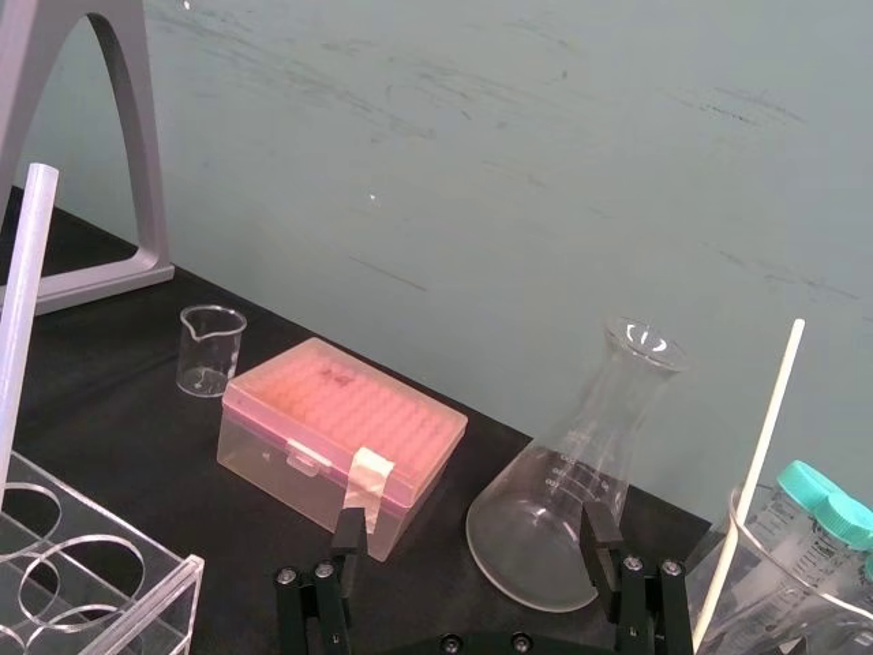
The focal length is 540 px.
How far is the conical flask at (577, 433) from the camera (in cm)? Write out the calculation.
Real size ~ 15.5 cm
Edge pixels: (515, 601), (619, 321)
Size in the image = sqrt((619 - 515)**2 + (601 - 321)**2) = 299 px
Depth = focal length * real size / size in the image = 540 * 15.5 / 299 = 28.0 cm
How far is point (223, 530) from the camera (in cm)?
26.7
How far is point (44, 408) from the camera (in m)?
0.296
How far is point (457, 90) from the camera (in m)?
0.609
